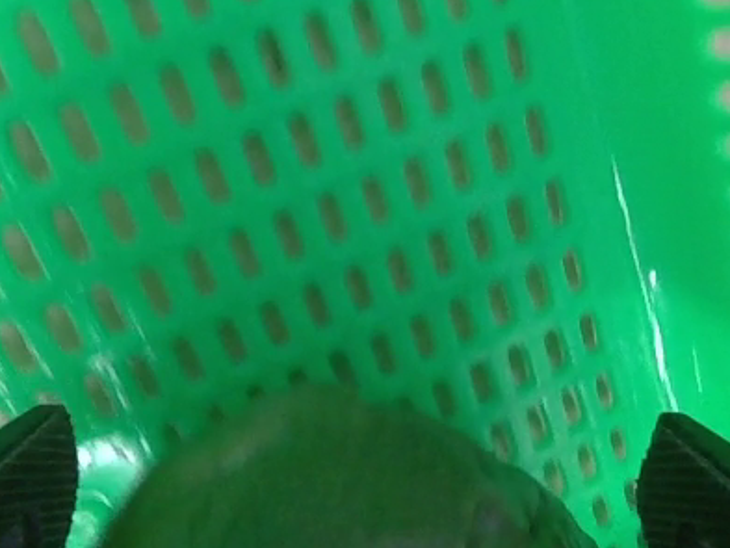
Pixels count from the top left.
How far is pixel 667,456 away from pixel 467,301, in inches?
My estimate is 1.4in.
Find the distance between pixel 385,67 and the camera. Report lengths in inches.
Pixel 385,67 sits about 3.8in away.
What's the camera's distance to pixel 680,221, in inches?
About 4.4in from the camera.
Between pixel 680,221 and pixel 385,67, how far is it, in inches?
It's about 2.0in.
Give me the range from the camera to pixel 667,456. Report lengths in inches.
Roughly 3.5in from the viewpoint.
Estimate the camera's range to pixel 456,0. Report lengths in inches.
It's 3.8in away.
